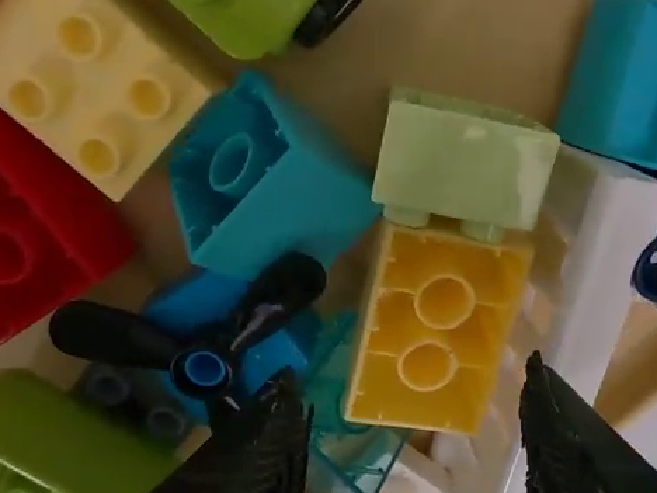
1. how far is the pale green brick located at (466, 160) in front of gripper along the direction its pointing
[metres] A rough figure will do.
0.02 metres
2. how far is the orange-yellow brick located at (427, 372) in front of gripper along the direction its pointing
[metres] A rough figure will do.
0.02 metres
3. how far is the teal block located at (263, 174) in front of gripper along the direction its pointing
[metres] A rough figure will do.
0.03 metres
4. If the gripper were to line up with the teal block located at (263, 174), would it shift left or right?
Left
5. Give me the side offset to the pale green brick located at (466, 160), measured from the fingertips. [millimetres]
11 millimetres right
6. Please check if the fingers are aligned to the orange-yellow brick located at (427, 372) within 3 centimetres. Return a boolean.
True
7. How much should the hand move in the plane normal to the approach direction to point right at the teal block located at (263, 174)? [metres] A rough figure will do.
0.03 metres left and 0.03 metres up
